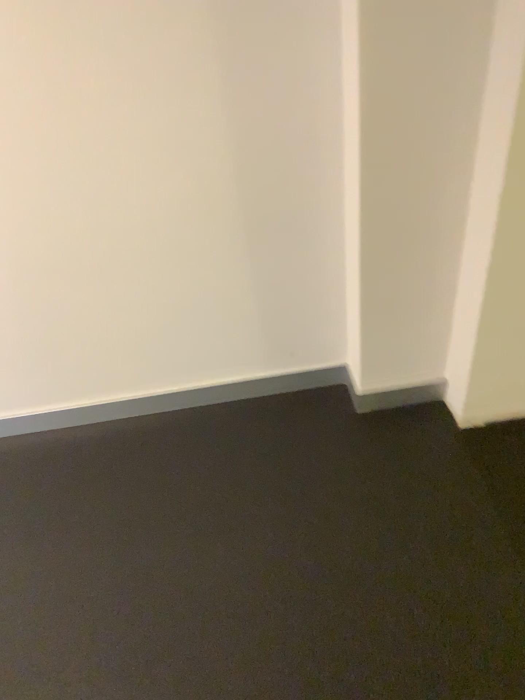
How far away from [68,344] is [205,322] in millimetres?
386

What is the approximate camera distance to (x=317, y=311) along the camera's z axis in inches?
63.9

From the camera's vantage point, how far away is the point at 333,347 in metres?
1.72

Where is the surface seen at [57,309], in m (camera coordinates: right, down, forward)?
(-0.54, -0.10, 1.53)

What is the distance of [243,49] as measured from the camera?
1.15 m

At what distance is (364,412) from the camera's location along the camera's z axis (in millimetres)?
1719

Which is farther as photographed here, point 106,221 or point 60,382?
point 60,382

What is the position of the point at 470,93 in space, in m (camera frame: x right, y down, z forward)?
(0.40, -0.50, 1.13)

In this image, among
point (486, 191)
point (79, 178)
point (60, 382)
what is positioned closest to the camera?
point (486, 191)

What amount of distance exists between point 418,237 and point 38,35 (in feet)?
2.92

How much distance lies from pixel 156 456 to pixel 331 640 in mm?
707

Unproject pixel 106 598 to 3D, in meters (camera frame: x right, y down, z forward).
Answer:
(-0.38, 0.60, 1.39)

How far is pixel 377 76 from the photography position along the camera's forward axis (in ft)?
3.59

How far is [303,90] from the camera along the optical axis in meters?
1.21

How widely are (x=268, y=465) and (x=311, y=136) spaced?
0.87 m

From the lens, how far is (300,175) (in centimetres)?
134

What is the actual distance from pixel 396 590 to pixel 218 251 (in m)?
0.91

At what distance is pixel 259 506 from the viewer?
5.02 feet

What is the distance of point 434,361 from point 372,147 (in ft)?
2.22

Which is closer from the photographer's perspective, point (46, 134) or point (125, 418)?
point (46, 134)

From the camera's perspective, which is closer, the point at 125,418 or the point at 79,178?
the point at 79,178

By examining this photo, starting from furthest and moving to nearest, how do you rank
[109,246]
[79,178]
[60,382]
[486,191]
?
[60,382] > [109,246] > [79,178] > [486,191]

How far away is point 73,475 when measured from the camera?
1672mm
